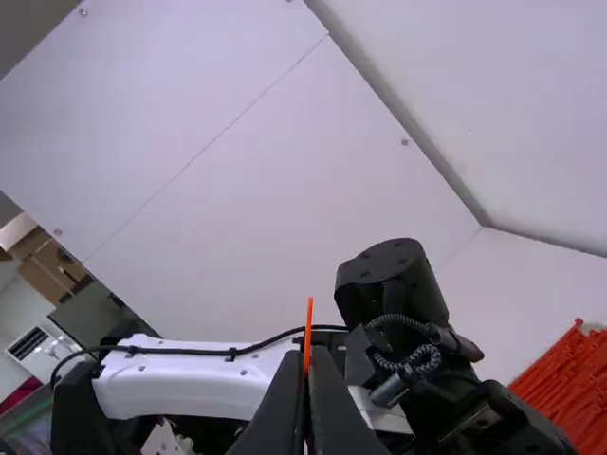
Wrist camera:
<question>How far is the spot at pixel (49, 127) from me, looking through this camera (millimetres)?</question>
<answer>Roughly 785 mm.</answer>
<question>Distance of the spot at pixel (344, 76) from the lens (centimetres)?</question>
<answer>It's roughly 84.5 cm from the lens.</answer>
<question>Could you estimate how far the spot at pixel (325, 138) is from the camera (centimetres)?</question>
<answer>I'd say 86.0 cm.</answer>
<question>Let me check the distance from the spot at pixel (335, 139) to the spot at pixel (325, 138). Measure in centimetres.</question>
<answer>Around 2.2 cm.</answer>
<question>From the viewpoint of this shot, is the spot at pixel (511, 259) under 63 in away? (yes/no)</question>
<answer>yes</answer>
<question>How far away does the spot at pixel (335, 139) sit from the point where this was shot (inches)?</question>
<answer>Depth: 34.0 in.</answer>
